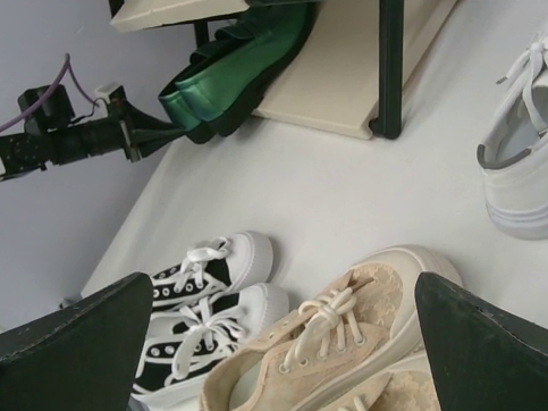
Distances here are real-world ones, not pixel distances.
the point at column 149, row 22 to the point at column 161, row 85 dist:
38.2 cm
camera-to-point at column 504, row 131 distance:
33.1 cm
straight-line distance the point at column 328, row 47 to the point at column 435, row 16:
17.0 cm
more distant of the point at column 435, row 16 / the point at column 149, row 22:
the point at column 149, row 22
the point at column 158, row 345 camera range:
47.0 cm
